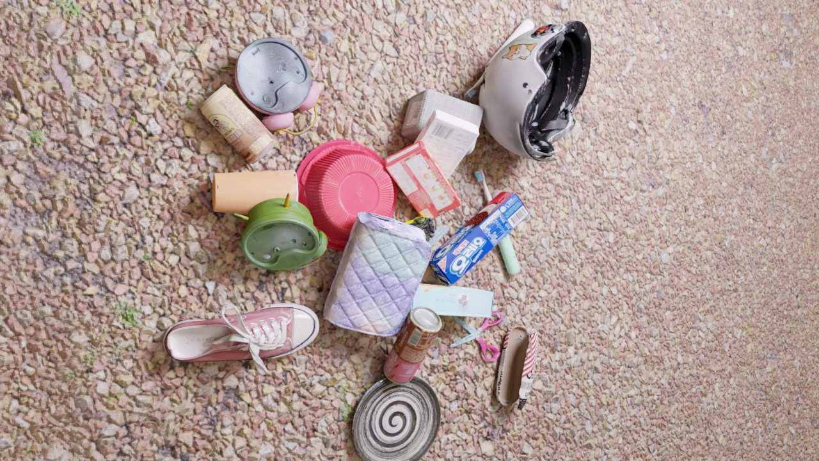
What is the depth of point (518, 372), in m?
1.139
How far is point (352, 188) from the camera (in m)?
0.961
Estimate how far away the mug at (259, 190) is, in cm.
91.6
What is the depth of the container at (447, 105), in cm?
105.6
